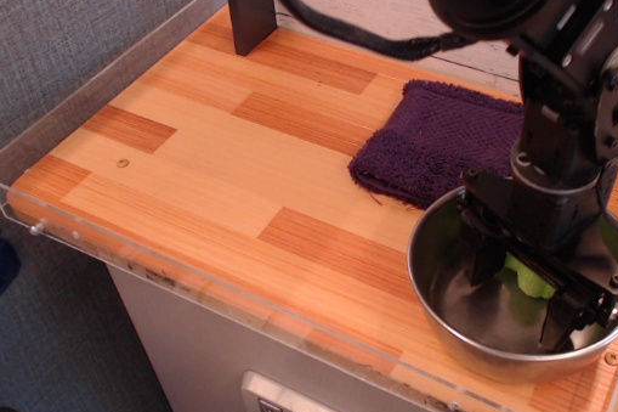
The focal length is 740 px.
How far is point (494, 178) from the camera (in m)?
0.388
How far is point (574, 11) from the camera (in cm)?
25.2
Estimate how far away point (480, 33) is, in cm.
22.3
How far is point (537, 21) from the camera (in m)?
0.215
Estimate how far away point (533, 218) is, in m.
0.347
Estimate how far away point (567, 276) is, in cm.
36.6
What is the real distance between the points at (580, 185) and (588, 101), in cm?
3.7
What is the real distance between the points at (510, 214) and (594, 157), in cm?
6.2
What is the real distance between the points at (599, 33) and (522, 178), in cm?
8.7
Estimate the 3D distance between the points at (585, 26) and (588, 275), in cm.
13.7
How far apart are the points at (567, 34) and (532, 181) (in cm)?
8.6
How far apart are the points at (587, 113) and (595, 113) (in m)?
0.004
